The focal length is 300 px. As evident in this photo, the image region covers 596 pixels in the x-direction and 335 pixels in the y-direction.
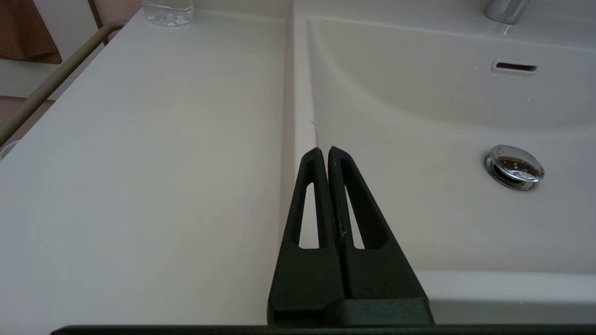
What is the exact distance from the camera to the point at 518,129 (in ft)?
1.470

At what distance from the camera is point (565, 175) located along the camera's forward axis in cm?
39.7

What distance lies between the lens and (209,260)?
0.673ft

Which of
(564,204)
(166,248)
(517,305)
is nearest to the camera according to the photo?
(517,305)

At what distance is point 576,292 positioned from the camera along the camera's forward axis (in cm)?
13.7

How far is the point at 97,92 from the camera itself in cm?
30.5

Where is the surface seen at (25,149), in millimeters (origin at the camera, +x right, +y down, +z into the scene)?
(-228, -20, 248)

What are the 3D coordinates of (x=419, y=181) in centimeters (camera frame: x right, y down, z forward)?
(14.6, 1.0, 36.2)

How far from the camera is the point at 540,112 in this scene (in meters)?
0.435

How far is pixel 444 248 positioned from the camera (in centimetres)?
30.5

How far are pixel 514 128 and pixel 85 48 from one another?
1.963ft

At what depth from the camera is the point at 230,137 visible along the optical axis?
0.287 meters

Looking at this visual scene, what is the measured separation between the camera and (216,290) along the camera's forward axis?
193 mm

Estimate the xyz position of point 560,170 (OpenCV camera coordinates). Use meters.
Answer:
(0.355, -0.003, 0.402)

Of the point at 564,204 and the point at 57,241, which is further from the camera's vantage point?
the point at 564,204

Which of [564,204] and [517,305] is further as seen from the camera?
[564,204]

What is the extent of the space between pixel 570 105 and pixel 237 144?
47.8 centimetres

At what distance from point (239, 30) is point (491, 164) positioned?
0.394m

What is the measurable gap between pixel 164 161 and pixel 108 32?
0.907ft

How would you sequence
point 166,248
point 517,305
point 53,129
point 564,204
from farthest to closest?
point 564,204 > point 53,129 > point 166,248 > point 517,305

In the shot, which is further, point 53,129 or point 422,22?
point 422,22

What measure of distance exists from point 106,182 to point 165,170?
0.145 ft

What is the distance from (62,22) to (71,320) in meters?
0.525
